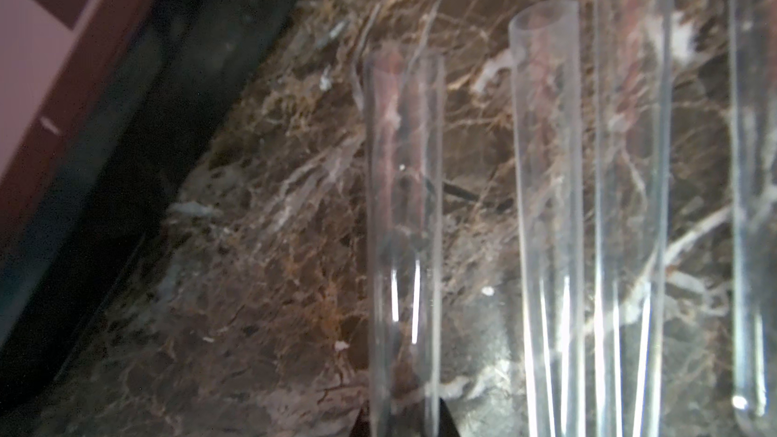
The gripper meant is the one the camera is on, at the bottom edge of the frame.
Do we move right or left to line up with the test tube @ (544, 30)? Tell me briefly.
From what I can see, right.

Tool tip moves 80 mm along its heading. Still short of the test tube @ (544, 30) afterwards? (yes/no)
No.

